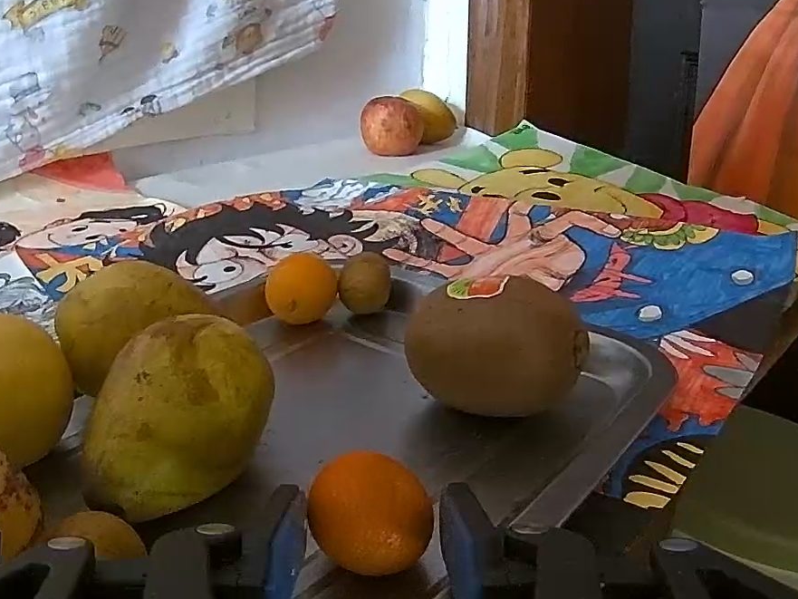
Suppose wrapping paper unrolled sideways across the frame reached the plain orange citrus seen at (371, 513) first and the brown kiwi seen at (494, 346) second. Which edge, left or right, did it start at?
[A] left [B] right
A
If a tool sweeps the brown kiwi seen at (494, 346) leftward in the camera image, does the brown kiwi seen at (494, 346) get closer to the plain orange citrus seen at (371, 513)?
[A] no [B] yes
B
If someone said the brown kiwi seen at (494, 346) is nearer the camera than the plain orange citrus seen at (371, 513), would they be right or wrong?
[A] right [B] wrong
B
